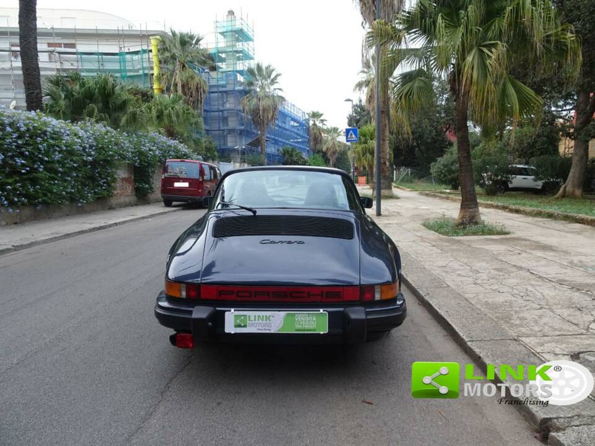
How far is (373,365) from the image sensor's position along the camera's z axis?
320 cm

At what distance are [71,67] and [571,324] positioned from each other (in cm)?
5278

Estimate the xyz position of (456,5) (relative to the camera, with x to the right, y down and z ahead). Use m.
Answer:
(3.30, -4.52, 8.73)

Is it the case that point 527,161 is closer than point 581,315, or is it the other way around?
point 581,315

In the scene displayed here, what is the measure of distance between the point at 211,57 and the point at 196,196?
2835cm

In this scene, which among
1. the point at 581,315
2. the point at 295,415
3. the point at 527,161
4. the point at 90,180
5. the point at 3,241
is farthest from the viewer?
the point at 527,161

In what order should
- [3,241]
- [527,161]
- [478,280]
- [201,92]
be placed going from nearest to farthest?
[478,280] → [3,241] → [527,161] → [201,92]

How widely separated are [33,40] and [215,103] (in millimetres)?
33181

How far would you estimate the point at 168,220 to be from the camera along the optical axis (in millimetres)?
13305

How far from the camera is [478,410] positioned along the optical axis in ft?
8.61

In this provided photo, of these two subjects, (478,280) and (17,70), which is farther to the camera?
(17,70)

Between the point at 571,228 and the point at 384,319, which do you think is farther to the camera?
the point at 571,228

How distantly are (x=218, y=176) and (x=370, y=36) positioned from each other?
12347mm

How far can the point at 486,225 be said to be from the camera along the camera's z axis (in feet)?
30.9

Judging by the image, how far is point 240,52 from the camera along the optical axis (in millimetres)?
45062

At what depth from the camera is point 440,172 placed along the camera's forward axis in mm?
26000

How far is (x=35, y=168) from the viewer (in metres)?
11.0

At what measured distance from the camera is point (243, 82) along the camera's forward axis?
44375 mm

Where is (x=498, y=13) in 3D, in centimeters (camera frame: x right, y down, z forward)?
(402, -419, 842)

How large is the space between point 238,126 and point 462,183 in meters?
38.0

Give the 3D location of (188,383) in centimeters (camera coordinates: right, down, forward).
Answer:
(-75, 110, 288)

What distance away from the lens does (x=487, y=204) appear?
15.1 m

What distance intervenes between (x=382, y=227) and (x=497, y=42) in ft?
16.0
